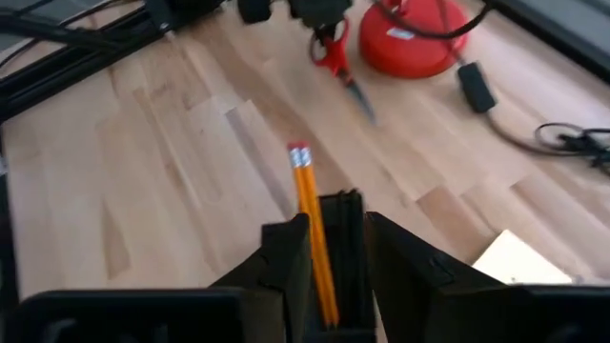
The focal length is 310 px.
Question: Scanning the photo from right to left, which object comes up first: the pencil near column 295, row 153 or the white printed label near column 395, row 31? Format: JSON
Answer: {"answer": "the white printed label"}

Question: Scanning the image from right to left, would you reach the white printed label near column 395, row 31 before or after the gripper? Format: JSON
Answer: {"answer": "before"}

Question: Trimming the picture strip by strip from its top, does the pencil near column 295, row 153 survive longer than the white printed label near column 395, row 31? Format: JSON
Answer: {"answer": "yes"}

